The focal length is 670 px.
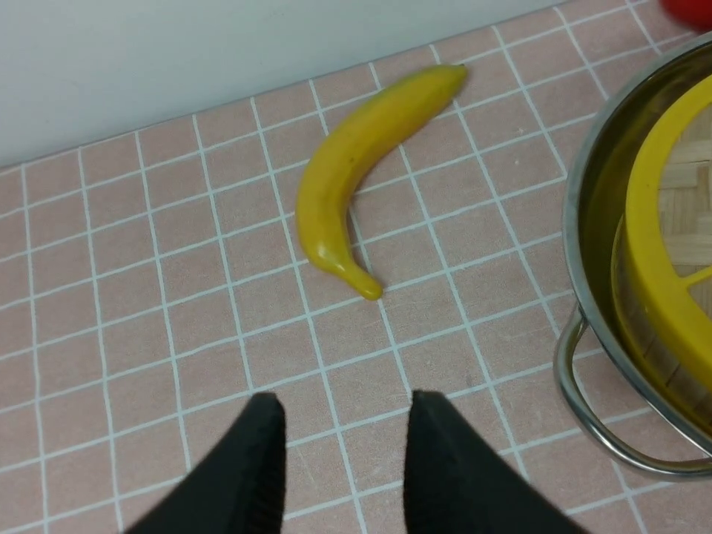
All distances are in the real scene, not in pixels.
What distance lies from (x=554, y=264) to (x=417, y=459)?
1.103 ft

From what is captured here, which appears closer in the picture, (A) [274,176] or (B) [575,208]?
(B) [575,208]

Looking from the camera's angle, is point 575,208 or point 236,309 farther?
point 236,309

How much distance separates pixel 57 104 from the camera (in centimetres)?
49.2

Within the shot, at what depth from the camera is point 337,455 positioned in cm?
39.1

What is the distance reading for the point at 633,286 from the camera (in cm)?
33.6

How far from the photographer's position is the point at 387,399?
400mm

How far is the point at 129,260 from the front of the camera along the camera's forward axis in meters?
0.469

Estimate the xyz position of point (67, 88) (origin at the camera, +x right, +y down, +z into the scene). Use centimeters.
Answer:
(-20.9, -12.9, 48.0)

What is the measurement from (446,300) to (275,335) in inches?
4.39

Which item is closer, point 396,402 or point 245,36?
point 396,402

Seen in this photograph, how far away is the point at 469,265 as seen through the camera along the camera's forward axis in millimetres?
428

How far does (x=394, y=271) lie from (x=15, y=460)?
0.889 ft

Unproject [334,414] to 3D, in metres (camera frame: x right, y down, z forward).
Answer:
(-0.013, 0.089, 0.402)

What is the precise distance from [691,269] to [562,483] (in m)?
0.134

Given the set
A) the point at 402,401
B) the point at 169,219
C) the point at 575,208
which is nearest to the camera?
the point at 575,208

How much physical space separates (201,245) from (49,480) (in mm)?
179

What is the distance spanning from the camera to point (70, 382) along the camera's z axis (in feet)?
1.434

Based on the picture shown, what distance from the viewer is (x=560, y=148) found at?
0.452m

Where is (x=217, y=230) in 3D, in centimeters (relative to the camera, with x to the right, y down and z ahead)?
(-9.8, -2.6, 46.9)

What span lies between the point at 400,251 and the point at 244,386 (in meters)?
0.133

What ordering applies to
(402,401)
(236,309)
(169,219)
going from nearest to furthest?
(402,401) < (236,309) < (169,219)

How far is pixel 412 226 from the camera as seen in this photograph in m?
0.446
